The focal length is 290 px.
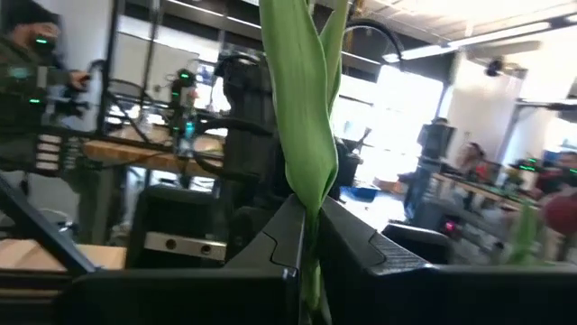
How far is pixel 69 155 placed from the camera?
4.485 feet

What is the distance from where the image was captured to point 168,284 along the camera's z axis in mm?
33

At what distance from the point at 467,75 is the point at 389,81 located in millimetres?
1194

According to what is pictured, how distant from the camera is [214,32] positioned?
4.264m

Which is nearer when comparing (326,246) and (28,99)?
(326,246)

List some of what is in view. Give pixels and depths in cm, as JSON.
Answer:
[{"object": "leaf", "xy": [302, 117], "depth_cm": 10.6}]

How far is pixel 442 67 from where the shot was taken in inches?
189.36

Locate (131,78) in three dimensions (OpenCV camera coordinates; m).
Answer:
(-1.861, -0.968, 3.498)

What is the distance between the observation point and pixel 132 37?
137.09 inches

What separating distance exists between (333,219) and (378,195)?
15.662ft

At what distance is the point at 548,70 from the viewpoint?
414.4 centimetres

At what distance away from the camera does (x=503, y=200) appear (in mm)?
2705

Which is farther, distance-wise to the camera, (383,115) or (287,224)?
(383,115)

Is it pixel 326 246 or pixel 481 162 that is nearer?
pixel 326 246

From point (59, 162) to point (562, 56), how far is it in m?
5.730

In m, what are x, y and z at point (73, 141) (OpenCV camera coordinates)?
(-0.995, -0.086, 1.360)

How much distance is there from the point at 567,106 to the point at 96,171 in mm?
4252

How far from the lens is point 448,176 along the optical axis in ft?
11.127
